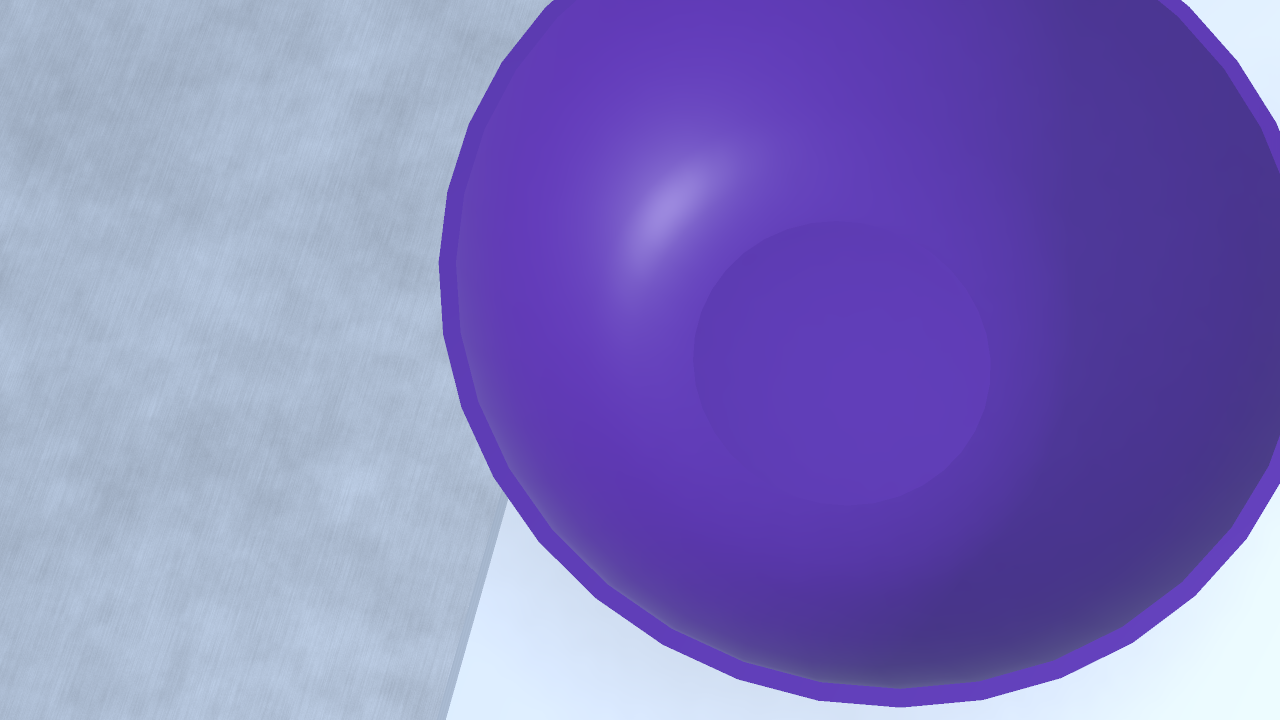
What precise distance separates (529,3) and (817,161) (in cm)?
104.3

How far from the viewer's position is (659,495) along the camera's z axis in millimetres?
346

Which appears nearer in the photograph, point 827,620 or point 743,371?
point 827,620

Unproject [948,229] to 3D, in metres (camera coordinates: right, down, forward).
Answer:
(0.064, -0.027, 0.371)

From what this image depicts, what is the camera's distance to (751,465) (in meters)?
0.357

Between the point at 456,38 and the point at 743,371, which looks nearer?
the point at 743,371

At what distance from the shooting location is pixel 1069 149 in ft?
1.169

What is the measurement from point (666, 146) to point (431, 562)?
92.1 centimetres

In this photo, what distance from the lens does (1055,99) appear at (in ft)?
1.161

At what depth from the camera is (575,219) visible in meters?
0.351

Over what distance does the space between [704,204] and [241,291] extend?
98.9 cm

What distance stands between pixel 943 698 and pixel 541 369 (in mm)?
100

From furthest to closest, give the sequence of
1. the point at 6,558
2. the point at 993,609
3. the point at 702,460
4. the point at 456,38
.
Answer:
the point at 456,38, the point at 6,558, the point at 702,460, the point at 993,609

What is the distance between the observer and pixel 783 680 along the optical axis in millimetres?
287

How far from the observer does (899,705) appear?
0.939 ft

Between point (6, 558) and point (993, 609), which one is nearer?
point (993, 609)

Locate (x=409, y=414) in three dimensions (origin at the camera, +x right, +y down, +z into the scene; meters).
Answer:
(-0.165, 0.039, 1.283)

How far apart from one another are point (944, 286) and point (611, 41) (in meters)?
0.087

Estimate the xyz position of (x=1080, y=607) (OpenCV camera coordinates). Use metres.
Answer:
(0.077, 0.044, 0.314)

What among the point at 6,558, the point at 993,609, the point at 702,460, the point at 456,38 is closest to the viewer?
the point at 993,609

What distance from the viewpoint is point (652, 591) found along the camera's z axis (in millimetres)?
317

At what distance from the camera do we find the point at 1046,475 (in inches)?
13.76

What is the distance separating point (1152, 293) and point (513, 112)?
0.422ft
